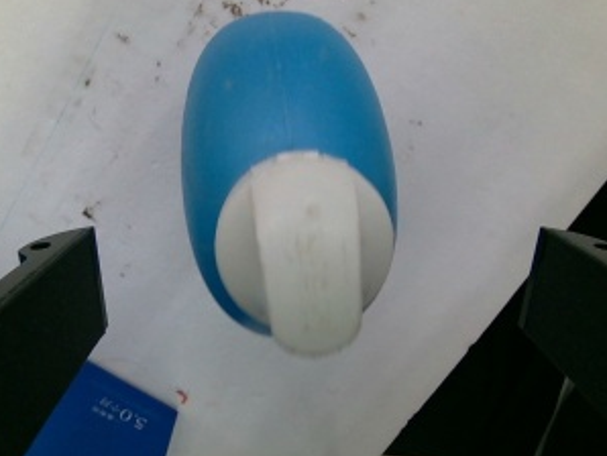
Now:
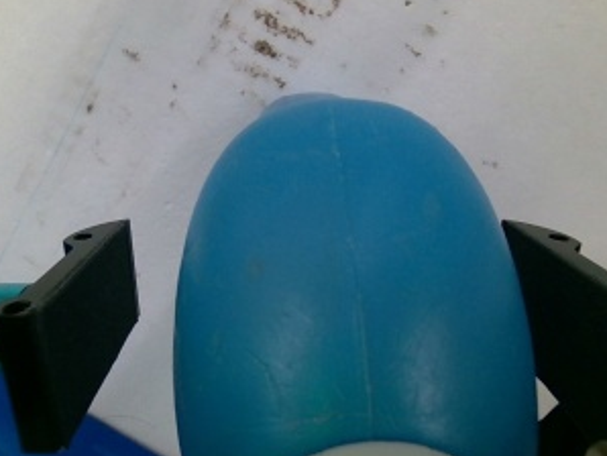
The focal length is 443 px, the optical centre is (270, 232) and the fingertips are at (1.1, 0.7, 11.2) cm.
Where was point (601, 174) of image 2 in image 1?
[503, 129]
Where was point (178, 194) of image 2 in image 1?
[163, 154]
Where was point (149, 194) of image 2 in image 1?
[138, 155]
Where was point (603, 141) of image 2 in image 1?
[503, 102]
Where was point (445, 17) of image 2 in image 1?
[372, 6]
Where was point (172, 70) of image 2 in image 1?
[156, 50]
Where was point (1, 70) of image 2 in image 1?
[11, 52]
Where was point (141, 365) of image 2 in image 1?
[134, 310]
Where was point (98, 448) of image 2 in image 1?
[95, 383]
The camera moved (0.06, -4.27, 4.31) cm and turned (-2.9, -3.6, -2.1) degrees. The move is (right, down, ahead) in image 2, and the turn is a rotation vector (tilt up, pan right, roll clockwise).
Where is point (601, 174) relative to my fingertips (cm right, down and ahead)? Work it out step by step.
In image 1: (503, 129)
Lens distortion: small
Corrected for the turn = (503, 129) rotated by (2.9, 3.6, 2.1) degrees = (547, 110)
Shift in y = 110 − 174 = -64 px
Pixels from centre = 110 − 232 = -122 px
Depth = (focal length × move down − pixels from centre × move ahead) / shift = (443 × (-4.27) − (-122) × 4.31) / (-64) = (-1891.61 − (-525.82)) / (-64) = -1365.79 / (-64) = 21.3 cm
Right of the camera ≈ 16.2 cm
Down from the camera ≈ -2.9 cm
From the fingertips = (right, down, depth) − fingertips = (16.2, -2.9, 21.3) − (1.1, 0.7, 11.2) = (15.1, -3.6, 10.1) cm
Would the fingertips close on that exact spot? no
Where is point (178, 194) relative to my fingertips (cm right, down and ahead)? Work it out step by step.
In image 1: (163, 154)
Lens distortion: small
Corrected for the turn = (163, 154) rotated by (2.9, 3.6, 2.1) degrees = (194, 128)
Shift in y = 128 − 194 = -66 px
Pixels from centre = 128 − 232 = -104 px
Depth = (focal length × move down − pixels from centre × move ahead) / shift = (443 × (-4.27) − (-104) × 4.31) / (-66) = (-1891.61 − (-448.24)) / (-66) = -1443.37 / (-66) = 21.9 cm
Right of the camera = (x − centre x) × depth / focal length = (178 − 270) × 21.9 / 443 = -4.5 cm
Down from the camera = (y − centre y) × depth / focal length = (194 − 232) × 21.9 / 443 = -1.9 cm
From the fingertips = (right, down, depth) − fingertips = (-4.5, -1.9, 21.9) − (1.1, 0.7, 11.2) = (-5.6, -2.6, 10.7) cm
Would the fingertips close on that exact spot? no
